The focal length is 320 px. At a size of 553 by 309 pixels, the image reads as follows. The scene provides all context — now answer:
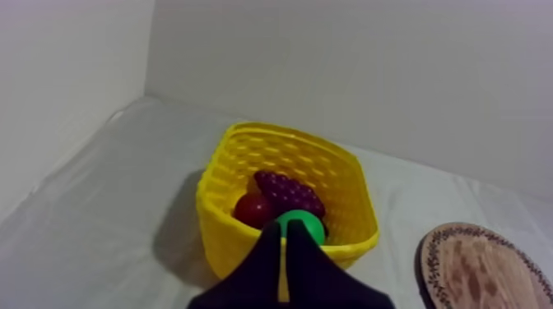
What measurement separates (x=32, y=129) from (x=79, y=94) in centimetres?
11.9

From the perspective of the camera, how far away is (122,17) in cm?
50.9

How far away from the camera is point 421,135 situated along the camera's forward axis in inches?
27.67

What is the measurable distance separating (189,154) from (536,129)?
0.872m

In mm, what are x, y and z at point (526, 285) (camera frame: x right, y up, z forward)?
(467, -240, 422)

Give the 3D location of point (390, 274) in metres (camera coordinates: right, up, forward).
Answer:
(0.160, -0.165, 0.405)

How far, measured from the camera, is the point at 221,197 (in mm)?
427

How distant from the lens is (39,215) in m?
0.344

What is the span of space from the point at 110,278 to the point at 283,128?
0.312m

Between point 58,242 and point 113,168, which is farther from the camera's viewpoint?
point 113,168

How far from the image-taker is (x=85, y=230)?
35.1 centimetres

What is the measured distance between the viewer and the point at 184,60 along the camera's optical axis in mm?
674

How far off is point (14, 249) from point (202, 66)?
1.744ft

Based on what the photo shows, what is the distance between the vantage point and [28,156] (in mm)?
351

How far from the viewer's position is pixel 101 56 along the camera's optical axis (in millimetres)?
484

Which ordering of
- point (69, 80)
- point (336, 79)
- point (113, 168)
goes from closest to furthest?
point (69, 80) → point (113, 168) → point (336, 79)

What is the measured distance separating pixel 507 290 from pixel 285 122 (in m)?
0.583

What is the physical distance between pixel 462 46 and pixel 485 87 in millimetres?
121

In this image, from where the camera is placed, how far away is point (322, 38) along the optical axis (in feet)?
2.056

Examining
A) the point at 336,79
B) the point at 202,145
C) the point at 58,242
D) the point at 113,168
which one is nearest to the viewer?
the point at 58,242

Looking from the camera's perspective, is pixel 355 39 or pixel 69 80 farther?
pixel 355 39

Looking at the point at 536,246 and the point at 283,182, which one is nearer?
the point at 283,182

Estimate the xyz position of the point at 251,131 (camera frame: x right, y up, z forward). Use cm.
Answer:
(-3.5, 3.7, 45.6)
